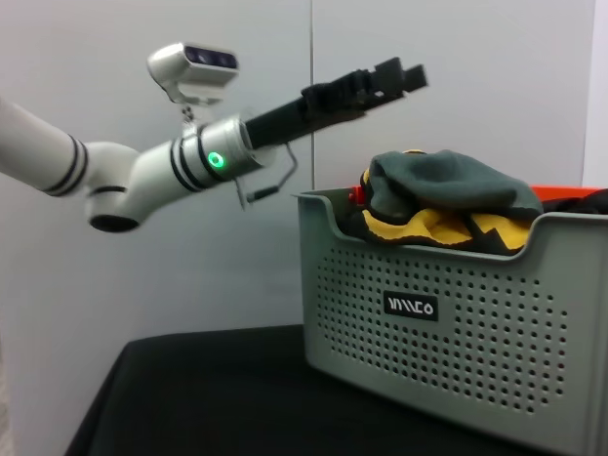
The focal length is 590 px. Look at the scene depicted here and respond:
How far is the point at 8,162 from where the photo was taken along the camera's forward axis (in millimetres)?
464

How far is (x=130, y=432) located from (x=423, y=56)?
1.840ft

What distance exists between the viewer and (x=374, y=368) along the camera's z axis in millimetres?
567

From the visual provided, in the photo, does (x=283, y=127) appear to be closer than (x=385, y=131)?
Yes

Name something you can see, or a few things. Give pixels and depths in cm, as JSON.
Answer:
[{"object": "box", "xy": [458, 315], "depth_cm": 49.3}, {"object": "towel", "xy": [434, 228], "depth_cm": 56.3}]

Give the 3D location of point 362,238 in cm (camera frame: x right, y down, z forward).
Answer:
(5.5, 1.0, 54.9)

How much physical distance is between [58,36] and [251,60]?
0.738 feet

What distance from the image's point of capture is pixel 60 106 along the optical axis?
28.05 inches

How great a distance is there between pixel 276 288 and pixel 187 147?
0.334m

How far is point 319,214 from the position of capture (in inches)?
23.33

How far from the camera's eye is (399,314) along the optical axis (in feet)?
1.748

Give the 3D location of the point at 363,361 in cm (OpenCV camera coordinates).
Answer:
(5.8, 13.0, 57.6)

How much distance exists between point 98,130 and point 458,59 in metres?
0.465

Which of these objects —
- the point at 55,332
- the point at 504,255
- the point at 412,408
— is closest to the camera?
the point at 504,255

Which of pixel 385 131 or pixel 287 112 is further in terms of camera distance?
pixel 385 131

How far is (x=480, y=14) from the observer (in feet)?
2.524

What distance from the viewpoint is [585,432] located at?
445mm

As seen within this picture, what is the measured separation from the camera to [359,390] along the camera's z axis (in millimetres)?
594
